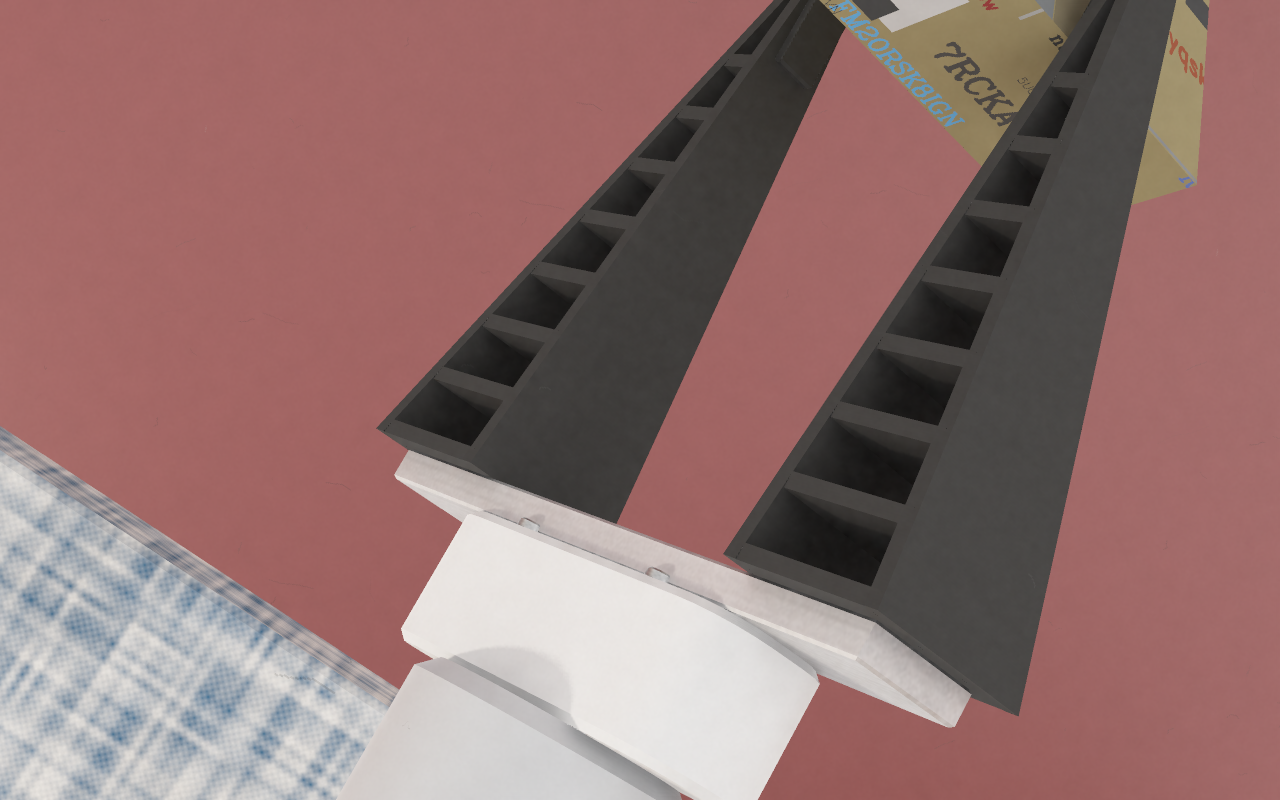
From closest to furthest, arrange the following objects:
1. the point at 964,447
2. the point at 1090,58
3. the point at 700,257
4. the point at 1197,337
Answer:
the point at 964,447, the point at 1090,58, the point at 700,257, the point at 1197,337

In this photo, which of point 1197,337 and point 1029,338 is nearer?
point 1029,338

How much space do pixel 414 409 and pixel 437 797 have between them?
9.0cm

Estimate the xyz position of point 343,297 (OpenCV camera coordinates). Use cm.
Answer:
(-16.8, -5.8, 117.2)

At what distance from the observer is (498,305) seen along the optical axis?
0.36 meters

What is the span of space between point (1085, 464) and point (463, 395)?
0.86 metres

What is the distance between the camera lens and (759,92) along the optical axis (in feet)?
1.19

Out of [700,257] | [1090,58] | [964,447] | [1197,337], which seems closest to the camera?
[964,447]

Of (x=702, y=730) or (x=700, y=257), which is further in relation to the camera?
(x=700, y=257)

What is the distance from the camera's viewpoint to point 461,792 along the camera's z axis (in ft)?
0.96

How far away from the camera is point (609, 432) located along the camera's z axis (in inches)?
13.95

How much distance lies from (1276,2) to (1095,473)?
286 millimetres

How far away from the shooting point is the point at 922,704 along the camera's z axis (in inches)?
10.85

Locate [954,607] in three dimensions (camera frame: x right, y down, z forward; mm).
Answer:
(41, 27, 272)

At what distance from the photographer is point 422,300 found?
1.17 meters

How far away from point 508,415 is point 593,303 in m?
0.02

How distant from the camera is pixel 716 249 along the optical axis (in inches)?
14.23

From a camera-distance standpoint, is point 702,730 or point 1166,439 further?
point 1166,439

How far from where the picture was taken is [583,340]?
13.69 inches

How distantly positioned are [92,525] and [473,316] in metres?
0.68

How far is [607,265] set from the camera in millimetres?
349

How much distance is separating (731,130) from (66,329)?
0.88m

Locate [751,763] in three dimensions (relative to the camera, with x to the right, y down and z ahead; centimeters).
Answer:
(1.6, 5.1, 29.0)
